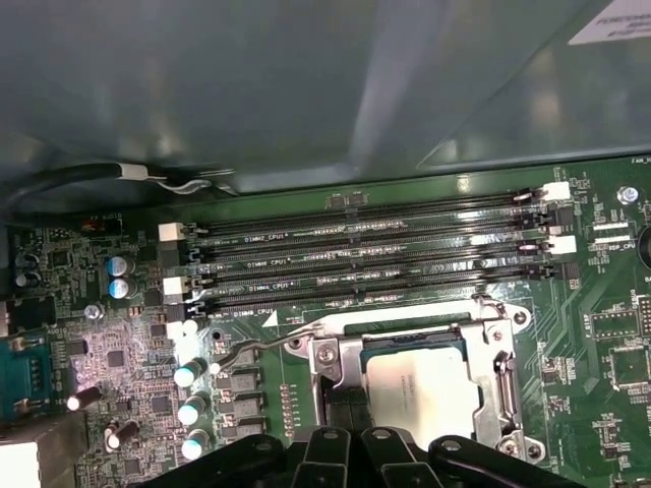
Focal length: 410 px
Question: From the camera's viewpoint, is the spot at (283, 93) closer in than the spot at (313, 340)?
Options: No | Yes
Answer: Yes

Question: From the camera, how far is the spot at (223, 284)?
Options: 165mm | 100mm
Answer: 165mm

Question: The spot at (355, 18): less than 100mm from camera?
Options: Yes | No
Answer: Yes

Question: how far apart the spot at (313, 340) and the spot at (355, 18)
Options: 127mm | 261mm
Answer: 127mm

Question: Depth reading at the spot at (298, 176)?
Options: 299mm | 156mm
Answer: 156mm

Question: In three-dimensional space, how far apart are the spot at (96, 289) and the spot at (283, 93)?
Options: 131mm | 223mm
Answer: 131mm

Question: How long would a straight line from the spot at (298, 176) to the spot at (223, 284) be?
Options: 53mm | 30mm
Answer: 53mm

